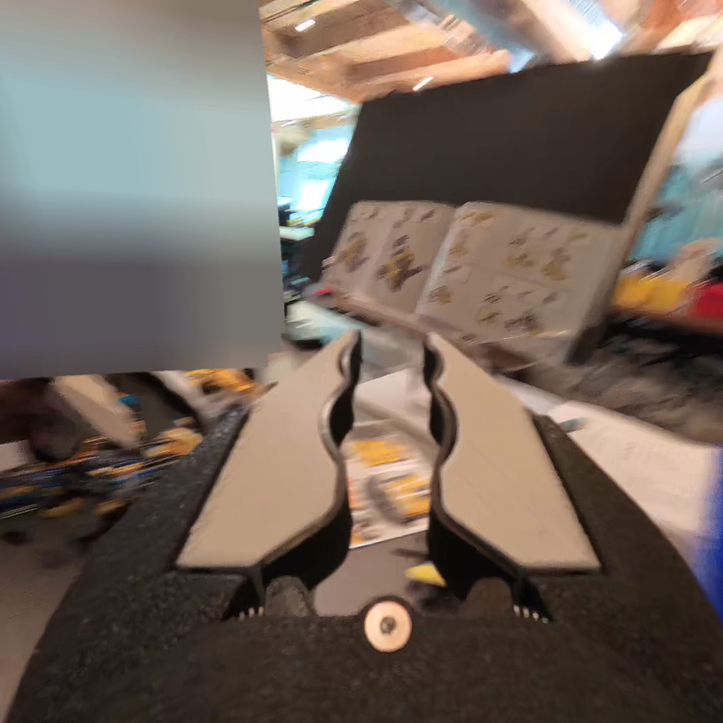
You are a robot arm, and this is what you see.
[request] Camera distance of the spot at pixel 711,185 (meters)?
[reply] 4.495 m
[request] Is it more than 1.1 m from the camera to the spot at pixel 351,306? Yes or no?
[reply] no
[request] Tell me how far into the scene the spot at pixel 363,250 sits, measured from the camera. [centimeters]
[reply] 53.6 cm
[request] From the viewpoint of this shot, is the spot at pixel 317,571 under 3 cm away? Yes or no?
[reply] no
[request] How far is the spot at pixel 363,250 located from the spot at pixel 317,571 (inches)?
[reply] 19.7 in
